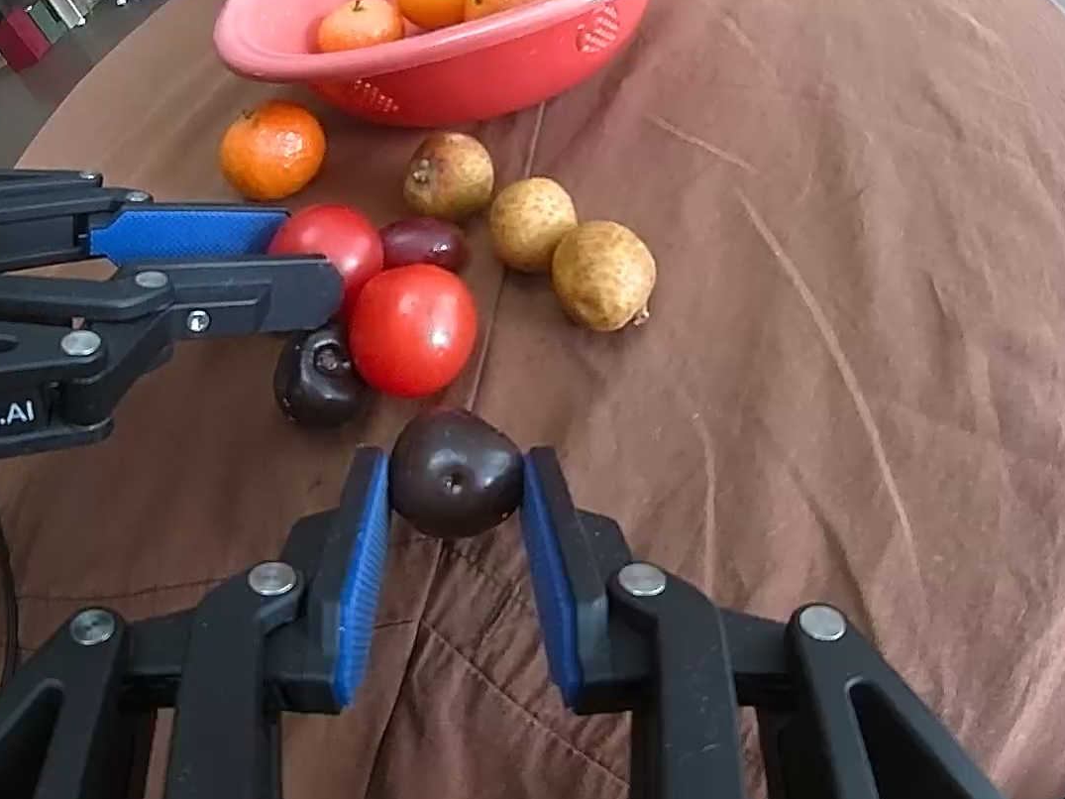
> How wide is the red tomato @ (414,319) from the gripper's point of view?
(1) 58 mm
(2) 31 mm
2
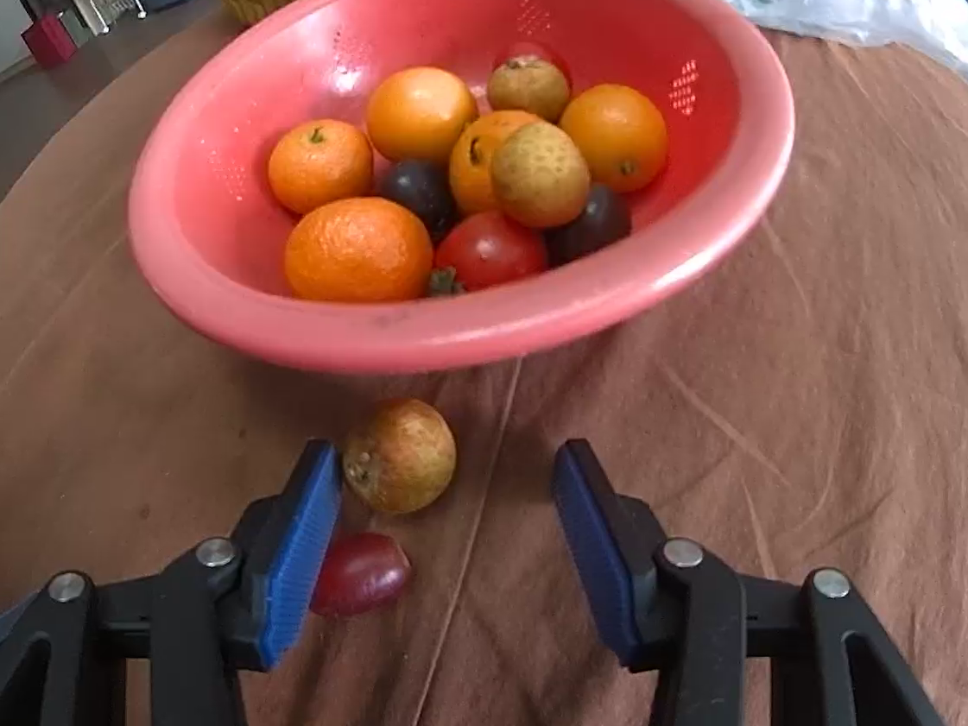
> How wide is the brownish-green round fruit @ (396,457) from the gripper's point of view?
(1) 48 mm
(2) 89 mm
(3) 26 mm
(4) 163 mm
3
